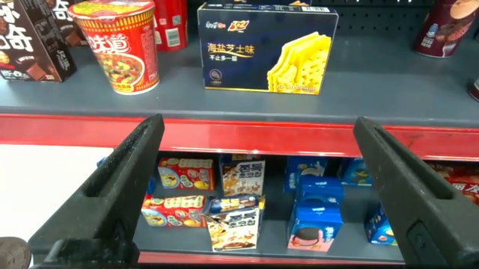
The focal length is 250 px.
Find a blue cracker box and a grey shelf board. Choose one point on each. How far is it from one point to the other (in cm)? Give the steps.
Blue cracker box: pixel (265, 40), depth ≈ 29.5 cm
Grey shelf board: pixel (397, 86), depth ≈ 36.7 cm
Gap in the image plane ≈ 20.6 cm
Depth gap = 36.7 − 29.5 = 7.2 cm
Straight-line distance = √(gap in the image plane² + depth gap²) = √(20.6² + 7.2²) = 21.8 cm
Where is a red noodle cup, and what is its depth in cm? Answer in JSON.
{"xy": [115, 22], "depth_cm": 26.7}
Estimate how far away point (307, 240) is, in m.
0.556
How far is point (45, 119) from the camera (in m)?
0.306
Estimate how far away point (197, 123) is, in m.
0.300
